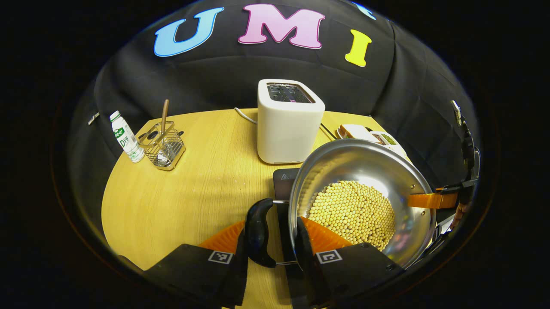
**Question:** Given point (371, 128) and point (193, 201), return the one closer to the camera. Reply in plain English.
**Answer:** Comparing point (371, 128) and point (193, 201), the smaller distance from the camera belongs to point (193, 201).

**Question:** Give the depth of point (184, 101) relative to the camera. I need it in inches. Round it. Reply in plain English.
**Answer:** The camera sees point (184, 101) at a depth of 20 inches.

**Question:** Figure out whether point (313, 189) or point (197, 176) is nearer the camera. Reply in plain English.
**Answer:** Between point (197, 176) and point (313, 189), the lens is nearest to point (313, 189).

